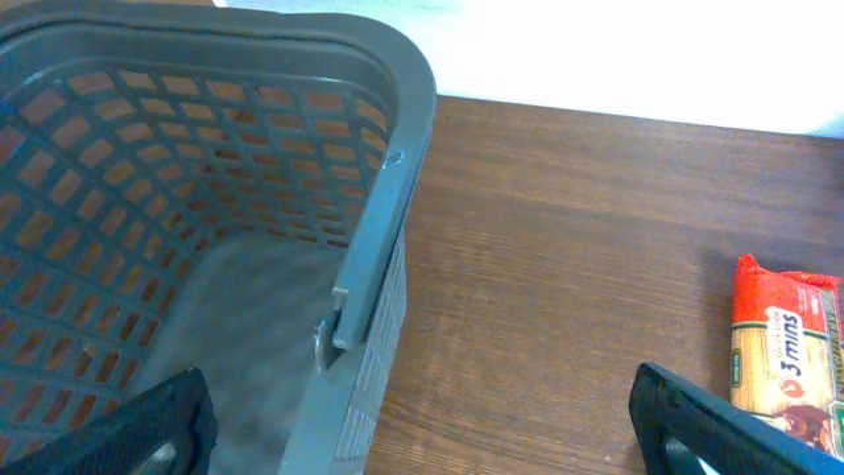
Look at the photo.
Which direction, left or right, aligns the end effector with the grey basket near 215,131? left
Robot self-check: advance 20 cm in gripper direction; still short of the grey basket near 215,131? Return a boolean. true
